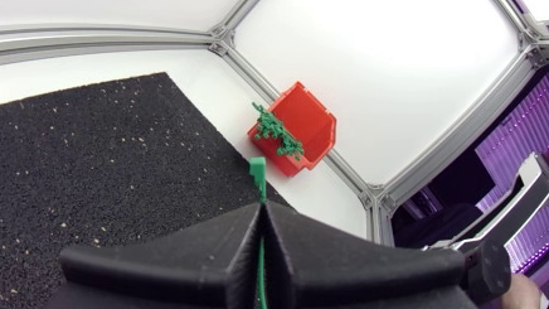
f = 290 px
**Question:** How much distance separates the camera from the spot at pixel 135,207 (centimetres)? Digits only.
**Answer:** 28

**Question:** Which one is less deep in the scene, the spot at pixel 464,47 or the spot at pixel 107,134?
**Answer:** spot at pixel 107,134

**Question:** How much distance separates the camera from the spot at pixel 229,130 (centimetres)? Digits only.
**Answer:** 56

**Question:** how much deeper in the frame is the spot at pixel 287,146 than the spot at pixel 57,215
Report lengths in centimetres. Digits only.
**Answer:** 26

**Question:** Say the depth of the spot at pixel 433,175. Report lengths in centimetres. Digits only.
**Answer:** 76

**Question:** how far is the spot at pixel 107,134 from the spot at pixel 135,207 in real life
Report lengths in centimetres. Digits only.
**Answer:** 10

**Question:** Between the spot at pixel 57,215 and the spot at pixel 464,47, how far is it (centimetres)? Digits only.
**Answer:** 95

